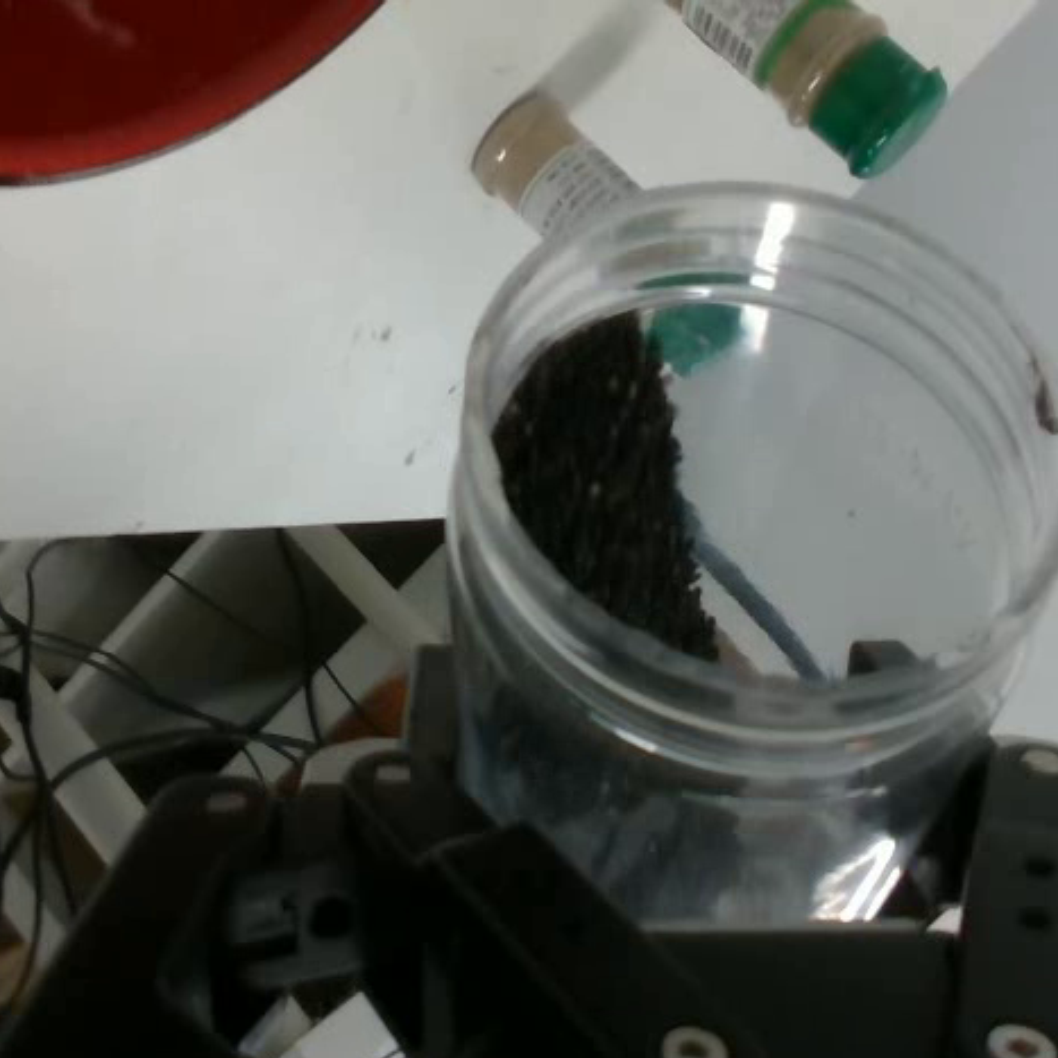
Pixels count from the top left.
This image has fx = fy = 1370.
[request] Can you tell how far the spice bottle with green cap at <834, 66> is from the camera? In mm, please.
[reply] 401 mm.
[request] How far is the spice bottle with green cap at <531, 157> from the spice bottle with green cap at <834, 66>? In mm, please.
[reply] 97 mm.
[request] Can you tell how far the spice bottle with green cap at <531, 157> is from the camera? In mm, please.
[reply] 445 mm.
